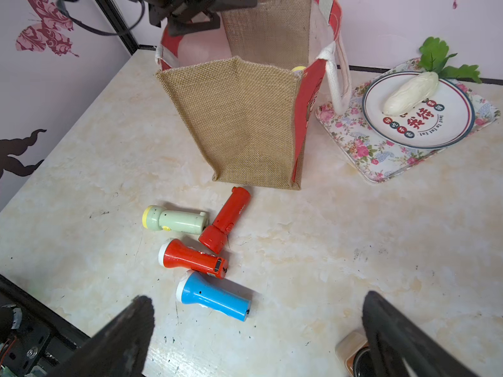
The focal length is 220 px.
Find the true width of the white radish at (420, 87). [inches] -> 1.8 in.
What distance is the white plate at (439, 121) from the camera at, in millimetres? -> 441 mm.
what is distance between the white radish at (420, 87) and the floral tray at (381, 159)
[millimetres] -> 156 mm.
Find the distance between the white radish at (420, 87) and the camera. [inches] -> 17.0 in.
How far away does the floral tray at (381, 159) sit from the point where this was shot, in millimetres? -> 432 mm.
